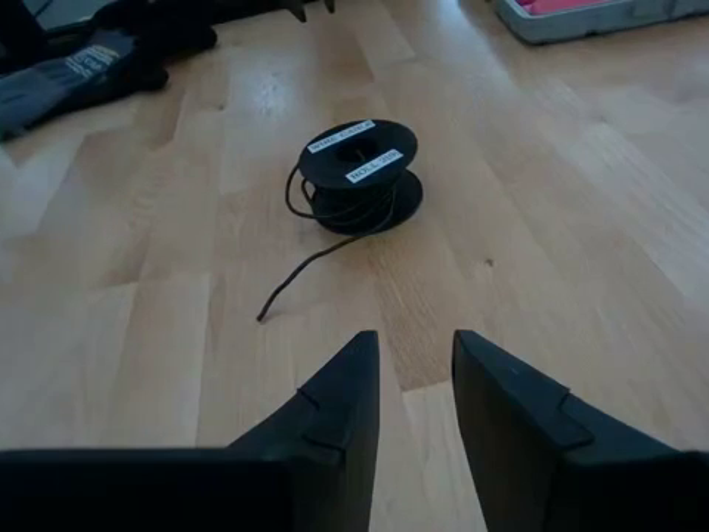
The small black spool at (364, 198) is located 0.155 m from the end effector's fingertips.
